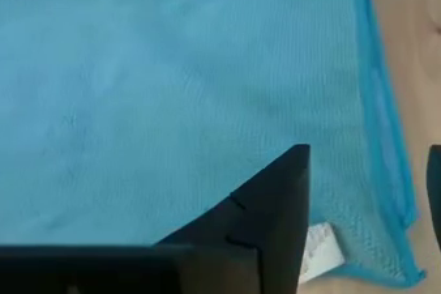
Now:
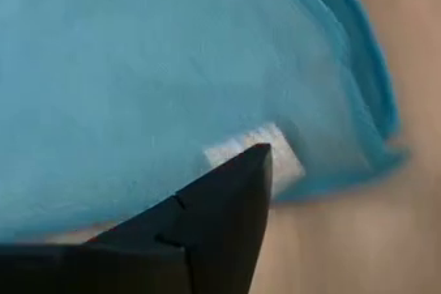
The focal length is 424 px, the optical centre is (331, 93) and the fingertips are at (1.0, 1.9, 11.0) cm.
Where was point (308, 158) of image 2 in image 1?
[347, 251]
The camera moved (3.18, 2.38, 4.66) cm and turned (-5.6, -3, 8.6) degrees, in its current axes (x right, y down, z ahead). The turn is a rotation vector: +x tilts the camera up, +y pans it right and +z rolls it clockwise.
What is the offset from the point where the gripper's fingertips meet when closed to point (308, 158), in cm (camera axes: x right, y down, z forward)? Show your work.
In image 1: (347, 251)
Lens distortion: small
Corrected for the turn = (347, 251) rotated by (5.6, 3, -8.6) degrees = (388, 200)
Parallax in x = 388 - 308 = 80 px
Pixels from centre = 388 - 331 = 57 px
Depth = (focal length * move right - pixels from centre * move ahead) / parallax = (424 * 3.18 - 57 * 4.66) / 80 = (1348.32 - 265.62) / 80 = 1082.7 / 80 = 13.5 cm
Right of the camera = (x - centre x) * depth / focal length = (308 - 331) * 13.5 / 424 = -0.7 cm
Down from the camera = (y - centre y) * depth / focal length = (158 - 93) * 13.5 / 424 = 2.1 cm
From the fingertips = (right, down, depth) - fingertips = (-0.7, 2.1, 13.5) - (1.0, 1.9, 11.0) = (-1.7, 0.2, 2.5) cm
Is that point where the fingertips would close? no
